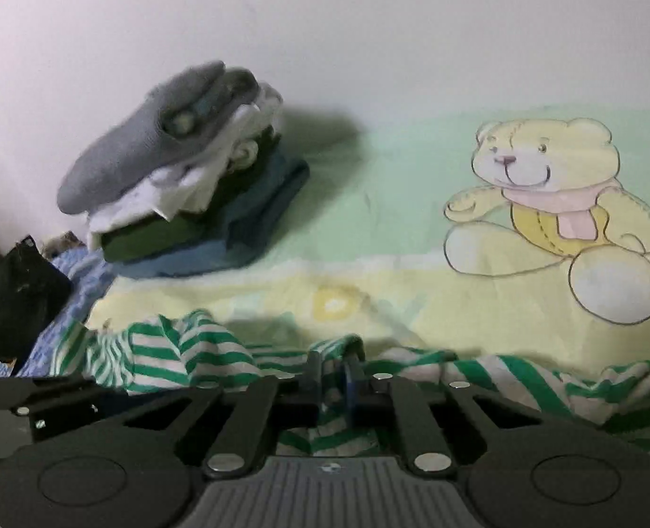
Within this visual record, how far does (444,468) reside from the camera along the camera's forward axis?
5.3 cm

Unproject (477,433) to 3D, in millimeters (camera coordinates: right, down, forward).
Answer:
(33, 37, 64)

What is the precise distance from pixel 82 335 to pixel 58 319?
11.03 inches

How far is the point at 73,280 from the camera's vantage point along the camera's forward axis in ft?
1.96

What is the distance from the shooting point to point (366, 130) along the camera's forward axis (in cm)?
43.2

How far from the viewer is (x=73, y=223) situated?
0.80m

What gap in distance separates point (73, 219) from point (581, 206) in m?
1.06

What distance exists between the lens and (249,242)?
33.2cm

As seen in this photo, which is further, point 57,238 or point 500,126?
point 57,238

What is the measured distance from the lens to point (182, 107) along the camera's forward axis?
25.4 centimetres

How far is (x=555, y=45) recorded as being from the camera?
0.870ft

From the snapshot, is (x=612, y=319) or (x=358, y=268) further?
(x=358, y=268)

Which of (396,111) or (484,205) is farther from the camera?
(396,111)

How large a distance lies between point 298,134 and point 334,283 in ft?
0.91

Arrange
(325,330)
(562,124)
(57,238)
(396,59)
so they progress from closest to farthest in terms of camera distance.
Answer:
(325,330)
(562,124)
(396,59)
(57,238)

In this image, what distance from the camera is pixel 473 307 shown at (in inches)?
7.83

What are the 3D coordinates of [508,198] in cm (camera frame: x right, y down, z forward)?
(15.0, -5.4, 25.4)

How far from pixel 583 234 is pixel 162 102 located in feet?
1.09

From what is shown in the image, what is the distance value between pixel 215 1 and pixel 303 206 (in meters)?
0.30

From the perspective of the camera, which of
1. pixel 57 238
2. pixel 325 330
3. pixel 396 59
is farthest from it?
pixel 57 238

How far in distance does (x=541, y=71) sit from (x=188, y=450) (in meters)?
0.44

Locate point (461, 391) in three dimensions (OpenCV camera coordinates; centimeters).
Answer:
(3.6, 3.3, 8.2)

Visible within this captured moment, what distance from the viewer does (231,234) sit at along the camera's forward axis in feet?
1.04
